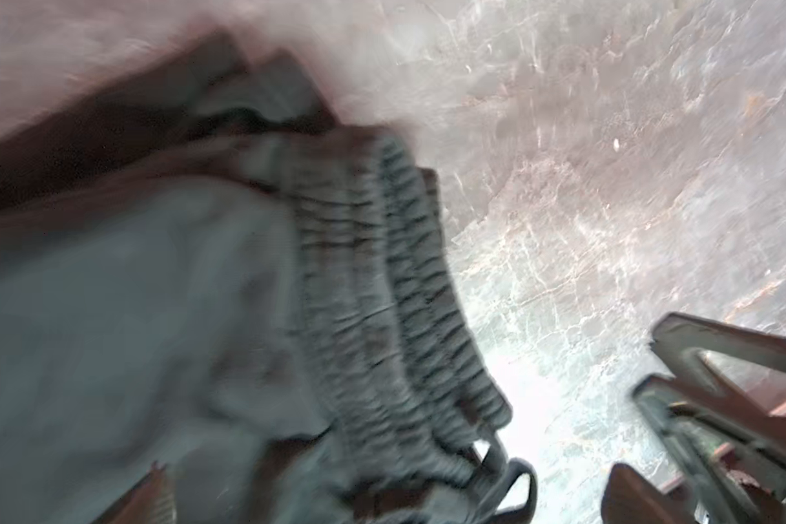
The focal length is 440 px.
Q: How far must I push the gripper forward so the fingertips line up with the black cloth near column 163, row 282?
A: ~0.089 m
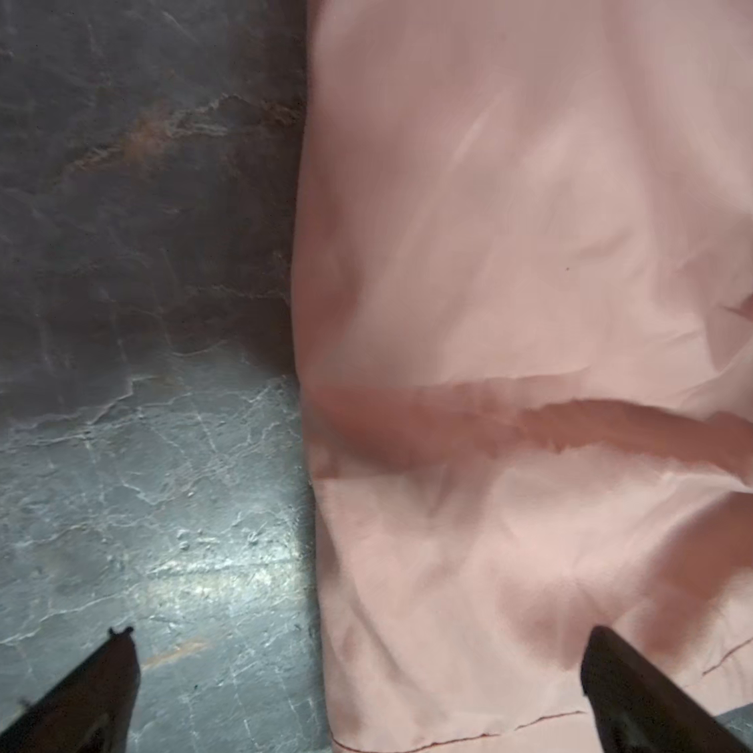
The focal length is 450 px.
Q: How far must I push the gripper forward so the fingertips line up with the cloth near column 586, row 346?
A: ~0.076 m
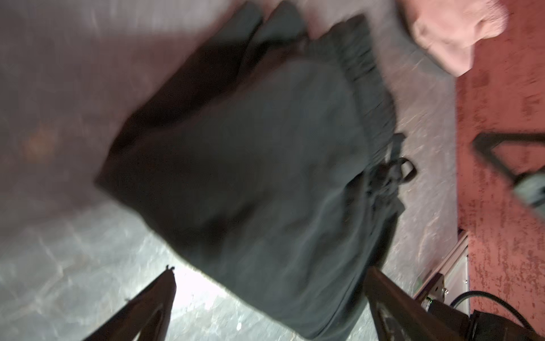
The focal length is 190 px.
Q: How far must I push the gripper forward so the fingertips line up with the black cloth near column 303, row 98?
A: ~0.082 m
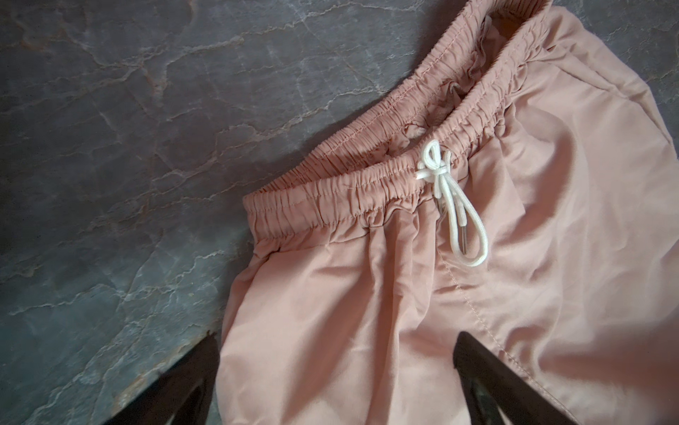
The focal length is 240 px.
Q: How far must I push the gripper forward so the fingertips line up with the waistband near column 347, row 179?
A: ~0.099 m
